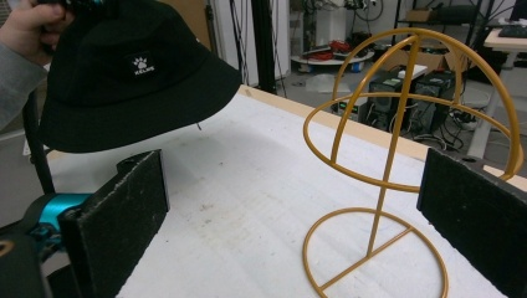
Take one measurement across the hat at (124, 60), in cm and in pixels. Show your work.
True size ≈ 15.6 cm
Edge pixels: (111, 19), (149, 137)
Size in pixels = √((149 - 111)² + (137 - 19)²) = 124 px
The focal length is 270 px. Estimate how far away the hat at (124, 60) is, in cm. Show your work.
Distance = focal length × true size / size in pixels = 270 × 15.6 / 124 = 34.0 cm
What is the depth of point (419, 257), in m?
0.31
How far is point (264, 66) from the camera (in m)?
1.58
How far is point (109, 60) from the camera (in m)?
0.32
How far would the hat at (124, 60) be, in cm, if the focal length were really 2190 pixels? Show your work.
Distance = focal length × true size / size in pixels = 2190 × 15.6 / 124 = 275.5 cm
